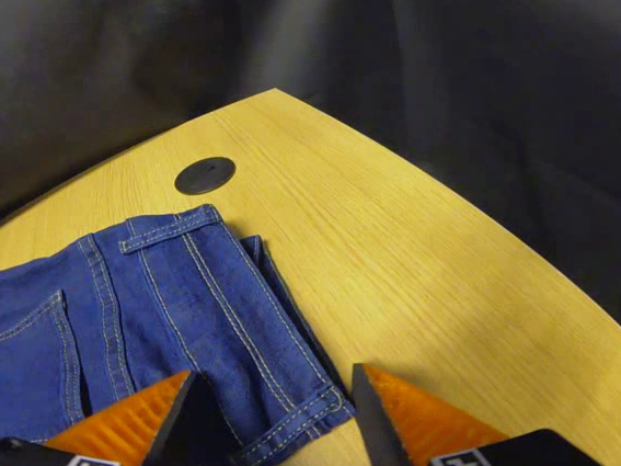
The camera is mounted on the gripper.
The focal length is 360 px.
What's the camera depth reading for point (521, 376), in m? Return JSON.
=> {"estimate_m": 0.135}
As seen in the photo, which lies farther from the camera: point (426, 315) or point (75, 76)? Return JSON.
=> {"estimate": "point (75, 76)"}
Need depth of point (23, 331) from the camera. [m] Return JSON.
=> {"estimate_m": 0.170}
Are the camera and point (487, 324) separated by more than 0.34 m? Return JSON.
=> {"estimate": false}
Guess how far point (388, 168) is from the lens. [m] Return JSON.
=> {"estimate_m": 0.258}
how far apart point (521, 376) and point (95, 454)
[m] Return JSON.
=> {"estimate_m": 0.177}
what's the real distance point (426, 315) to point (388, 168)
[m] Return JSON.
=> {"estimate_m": 0.136}
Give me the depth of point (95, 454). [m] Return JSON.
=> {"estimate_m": 0.063}
